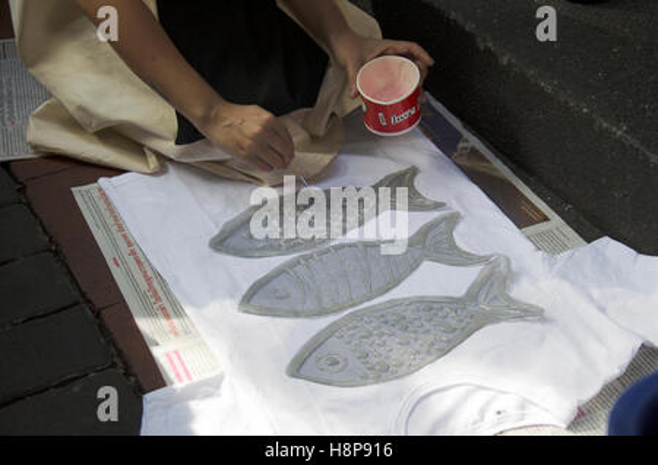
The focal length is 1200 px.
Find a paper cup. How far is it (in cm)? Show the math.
Location: (389, 95)
Edge pixels: (386, 56), (392, 135)
Apparent size = sqrt((392 - 386)^2 + (135 - 56)^2) = 79 px
Physical size ≈ 10.9 cm
Depth = focal length * physical size / apparent size = 1200 * 10.9 / 79 = 165.6 cm
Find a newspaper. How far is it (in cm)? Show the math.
Location: (146, 294)
Edge pixels: (82, 187), (198, 379)
Apparent size = sqrt((198 - 82)^2 + (379 - 187)^2) = 224 px
Physical size ≈ 28.8 cm
Depth = focal length * physical size / apparent size = 1200 * 28.8 / 224 = 154.3 cm
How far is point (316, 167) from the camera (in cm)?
170.7
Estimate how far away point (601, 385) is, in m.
1.415
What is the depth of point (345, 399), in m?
1.414
